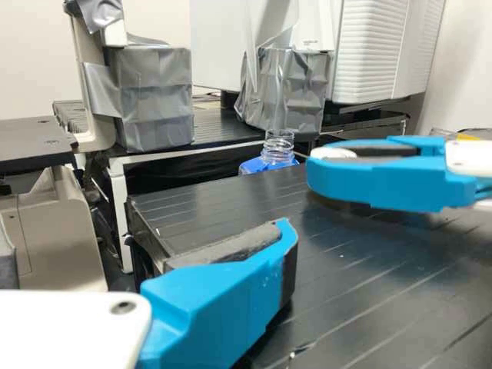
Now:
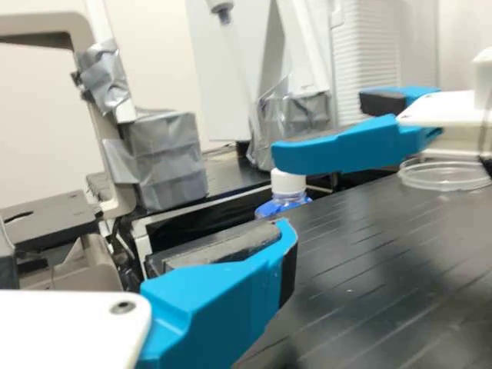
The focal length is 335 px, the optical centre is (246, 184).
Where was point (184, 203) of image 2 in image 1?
[168, 147]
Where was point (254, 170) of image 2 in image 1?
[240, 123]
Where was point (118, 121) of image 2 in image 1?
[106, 43]
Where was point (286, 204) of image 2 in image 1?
[273, 163]
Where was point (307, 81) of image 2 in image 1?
[311, 37]
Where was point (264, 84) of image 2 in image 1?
[263, 32]
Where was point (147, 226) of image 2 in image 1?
[124, 166]
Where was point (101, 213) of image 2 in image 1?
[76, 144]
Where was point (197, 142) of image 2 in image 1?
[189, 84]
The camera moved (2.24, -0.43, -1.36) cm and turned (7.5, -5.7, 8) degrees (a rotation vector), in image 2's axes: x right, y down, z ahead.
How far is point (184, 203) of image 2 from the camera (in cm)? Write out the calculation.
Match in image 1: (168, 147)
Lens distortion: small
With the camera's turn undone = (168, 147) rotated by (-7.5, 5.7, -8) degrees = (201, 200)
Disparity in x = 201 - 184 = 17 px
Pixels from centre = 201 - 246 = -45 px
Depth = (focal length × move right - pixels from centre × move ahead) / disparity = (335 × 2.24 - (-45) × (-1.36)) / 17 = (750.4 - 61.2) / 17 = 689.2 / 17 = 40.5 cm
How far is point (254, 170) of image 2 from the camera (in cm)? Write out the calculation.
Match in image 1: (240, 123)
Lens distortion: small
With the camera's turn undone = (240, 123) rotated by (-7.5, 5.7, -8) degrees = (268, 166)
Disparity in x = 268 - 254 = 14 px
Pixels from centre = 268 - 246 = 22 px
Depth = (focal length × move right - pixels from centre × move ahead) / disparity = (335 × 2.24 - 22 × (-1.36)) / 14 = (750.4 - (-29.92)) / 14 = 780.32 / 14 = 55.7 cm
